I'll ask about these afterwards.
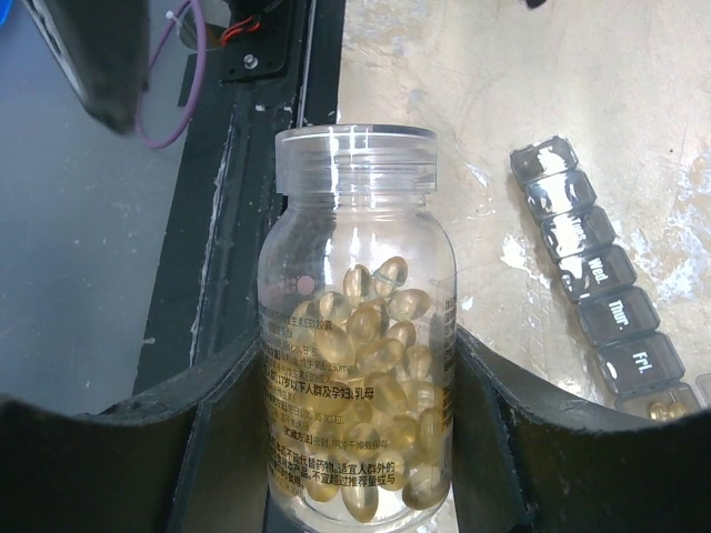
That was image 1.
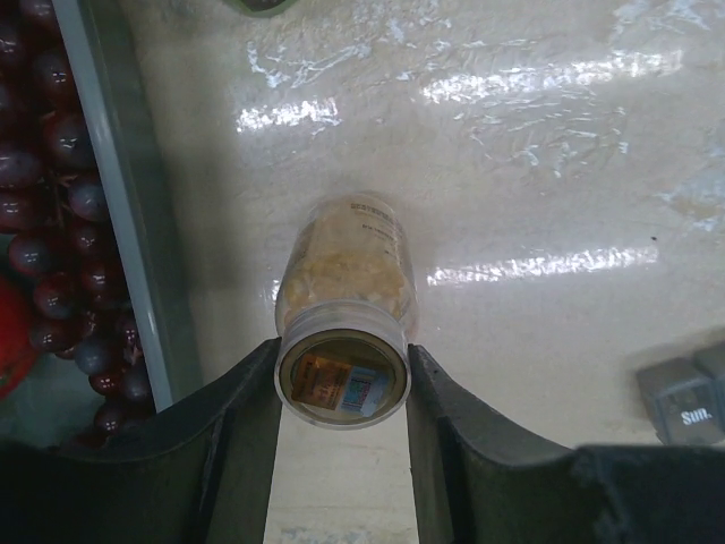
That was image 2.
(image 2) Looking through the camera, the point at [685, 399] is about 21.0 cm away.
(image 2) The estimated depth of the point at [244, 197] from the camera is 21.8 cm.
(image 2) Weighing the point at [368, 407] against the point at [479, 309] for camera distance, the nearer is the point at [368, 407].
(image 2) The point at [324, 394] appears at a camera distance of 12.5 cm.
